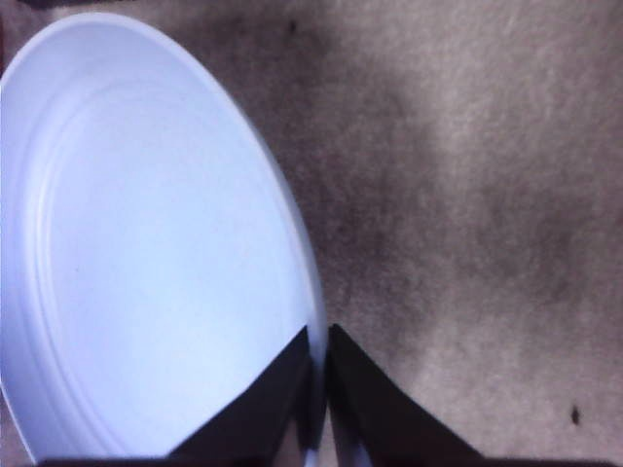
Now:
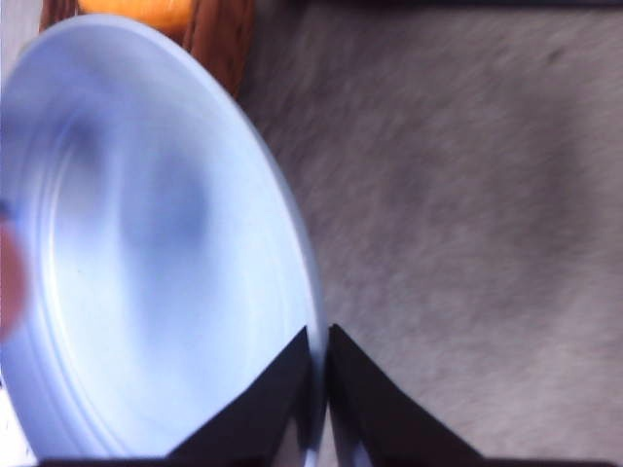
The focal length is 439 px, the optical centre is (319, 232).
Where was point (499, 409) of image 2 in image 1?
hidden
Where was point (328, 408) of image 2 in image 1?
on the gripper
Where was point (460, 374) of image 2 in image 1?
hidden
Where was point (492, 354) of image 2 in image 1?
hidden
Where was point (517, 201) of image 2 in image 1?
hidden
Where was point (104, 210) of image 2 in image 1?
out of view
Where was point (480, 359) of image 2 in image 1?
hidden
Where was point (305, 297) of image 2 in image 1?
moved
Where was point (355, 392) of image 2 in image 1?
on the gripper
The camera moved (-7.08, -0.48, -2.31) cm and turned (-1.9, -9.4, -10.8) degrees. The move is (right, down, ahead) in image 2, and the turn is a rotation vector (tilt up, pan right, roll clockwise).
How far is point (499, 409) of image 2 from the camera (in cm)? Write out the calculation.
Match in image 1: hidden, so can't triangulate
Depth ≈ 19.7 cm
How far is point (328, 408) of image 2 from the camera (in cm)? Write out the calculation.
Match in image 1: it moves with the camera, so can't triangulate
Depth ≈ 10.7 cm
